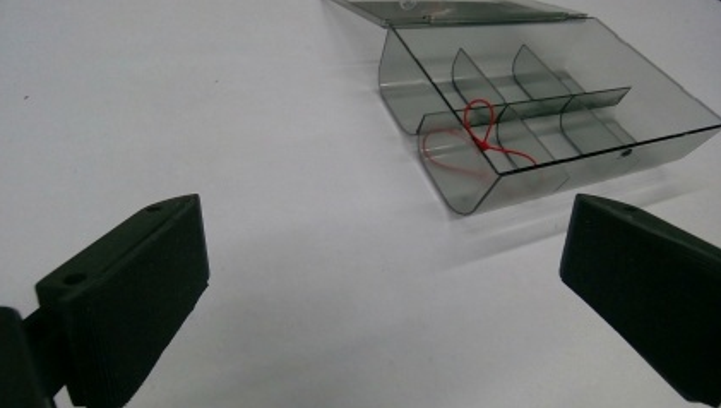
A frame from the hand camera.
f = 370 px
Comparing how far the spot at pixel (291, 175) and the spot at pixel (314, 108) are from the camera, the nearer is the spot at pixel (291, 175).
Of the spot at pixel (393, 48) and the spot at pixel (158, 151), the camera is closer to the spot at pixel (158, 151).
The 3D distance between the spot at pixel (449, 285) and the spot at pixel (291, 175) comes to 100 millimeters.
